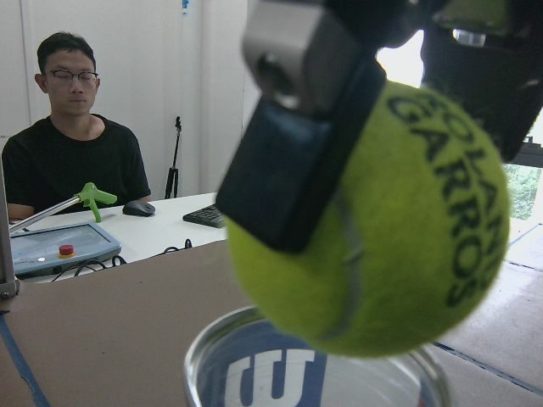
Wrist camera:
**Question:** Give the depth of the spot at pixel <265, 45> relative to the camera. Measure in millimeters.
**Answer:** 73 millimeters.

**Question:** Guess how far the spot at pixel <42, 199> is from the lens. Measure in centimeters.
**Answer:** 124.1 centimeters.

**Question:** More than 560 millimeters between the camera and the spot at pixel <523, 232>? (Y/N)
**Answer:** Y.

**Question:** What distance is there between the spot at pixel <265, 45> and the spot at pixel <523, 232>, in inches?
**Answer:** 45.2 inches.

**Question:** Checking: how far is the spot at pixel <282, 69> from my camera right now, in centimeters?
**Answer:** 7.4 centimeters.

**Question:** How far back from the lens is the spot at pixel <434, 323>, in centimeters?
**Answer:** 9.9 centimeters.

